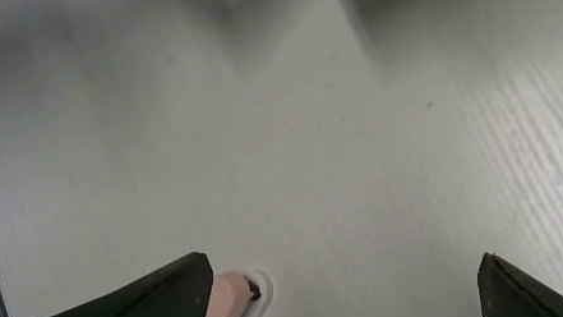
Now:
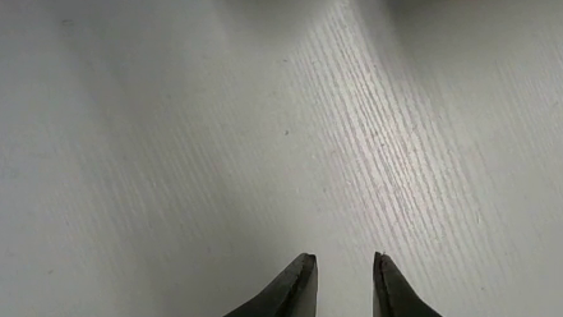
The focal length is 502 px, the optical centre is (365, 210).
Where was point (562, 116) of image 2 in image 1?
out of view
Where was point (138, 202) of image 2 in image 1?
[221, 200]
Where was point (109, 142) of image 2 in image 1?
[198, 151]
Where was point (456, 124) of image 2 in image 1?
[518, 82]
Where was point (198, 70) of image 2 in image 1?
[265, 77]
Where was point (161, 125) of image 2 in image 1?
[237, 130]
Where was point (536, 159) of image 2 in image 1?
out of view
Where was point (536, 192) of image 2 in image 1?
out of view
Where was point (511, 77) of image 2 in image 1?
out of view
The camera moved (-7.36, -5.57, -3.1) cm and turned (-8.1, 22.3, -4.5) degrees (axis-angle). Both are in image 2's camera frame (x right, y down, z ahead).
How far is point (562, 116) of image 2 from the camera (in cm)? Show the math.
In image 1: out of view, so can't triangulate
Depth by eye ~ 31.6 cm
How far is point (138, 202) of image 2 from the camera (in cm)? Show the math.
In image 1: (221, 200)
Lens distortion: small
With the camera's turn undone = (221, 200) rotated by (8.1, -22.3, 4.5) degrees = (-32, 94)
Disparity in x = -32 - 138 = -170 px
Pixels from centre = -32 - 365 = -397 px
Depth = (focal length * move right - pixels from centre * move ahead) / disparity = (502 * (-7.36) - (-397) * (-3.1)) / (-170) = (-3694.72 - 1230.7) / (-170) = -4925.42 / (-170) = 29.0 cm
